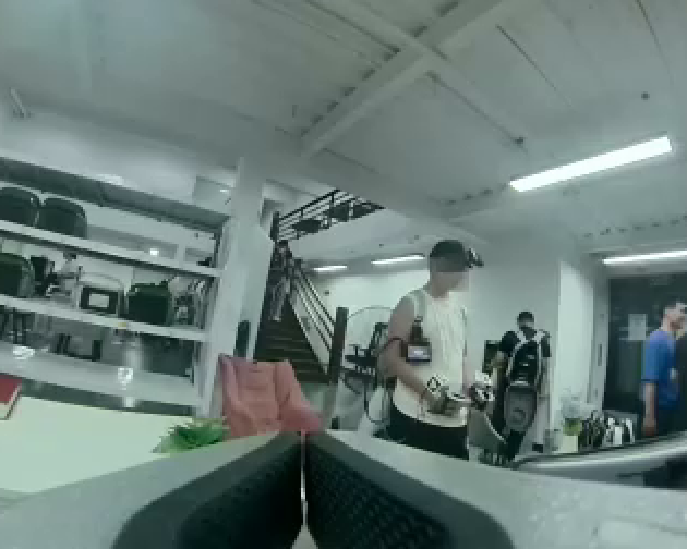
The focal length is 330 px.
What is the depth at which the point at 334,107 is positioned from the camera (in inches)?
100.01

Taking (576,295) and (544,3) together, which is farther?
(576,295)

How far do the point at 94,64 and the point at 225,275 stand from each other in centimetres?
196.9

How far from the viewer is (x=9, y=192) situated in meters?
1.421

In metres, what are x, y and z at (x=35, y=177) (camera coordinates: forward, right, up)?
(1.660, -2.098, 0.679)

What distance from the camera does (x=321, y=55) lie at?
1.991 metres

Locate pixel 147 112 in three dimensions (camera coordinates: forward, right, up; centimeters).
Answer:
(232.4, -163.0, 139.1)

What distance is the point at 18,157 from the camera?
4.488 ft

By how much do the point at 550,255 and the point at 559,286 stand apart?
1.413ft

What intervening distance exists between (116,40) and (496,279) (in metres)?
5.171

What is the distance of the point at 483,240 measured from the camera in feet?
15.445

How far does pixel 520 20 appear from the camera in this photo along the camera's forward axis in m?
1.494

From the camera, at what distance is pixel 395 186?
12.184ft

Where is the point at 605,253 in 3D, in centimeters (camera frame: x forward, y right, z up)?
(470.5, 423.3, 31.8)

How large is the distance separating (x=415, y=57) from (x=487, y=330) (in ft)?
12.938

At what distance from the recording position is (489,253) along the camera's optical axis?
4859mm

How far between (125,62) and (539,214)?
185.91 inches

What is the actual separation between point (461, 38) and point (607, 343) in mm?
5921

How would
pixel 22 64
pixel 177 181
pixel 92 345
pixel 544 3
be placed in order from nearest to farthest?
pixel 544 3 < pixel 22 64 < pixel 92 345 < pixel 177 181

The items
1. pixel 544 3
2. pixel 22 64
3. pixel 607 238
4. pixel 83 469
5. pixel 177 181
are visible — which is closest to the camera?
pixel 83 469

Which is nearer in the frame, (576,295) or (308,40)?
(308,40)

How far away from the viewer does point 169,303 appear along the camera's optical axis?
1961 millimetres

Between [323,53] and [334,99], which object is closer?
[323,53]
